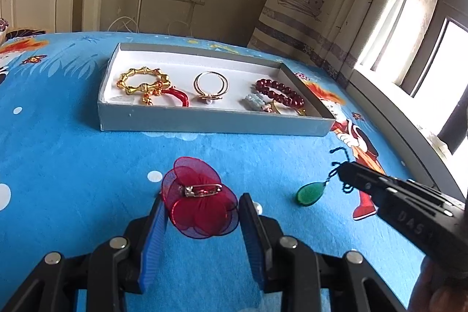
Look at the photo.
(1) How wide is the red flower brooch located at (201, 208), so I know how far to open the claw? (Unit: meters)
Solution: 0.046 meters
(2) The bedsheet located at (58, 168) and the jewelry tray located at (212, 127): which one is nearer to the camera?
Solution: The bedsheet
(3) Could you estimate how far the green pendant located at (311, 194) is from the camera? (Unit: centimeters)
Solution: 18.6 centimeters
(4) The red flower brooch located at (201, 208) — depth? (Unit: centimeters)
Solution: 11.5 centimeters
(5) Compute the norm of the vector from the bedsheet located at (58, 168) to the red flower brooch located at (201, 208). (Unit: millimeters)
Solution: 134 millimeters
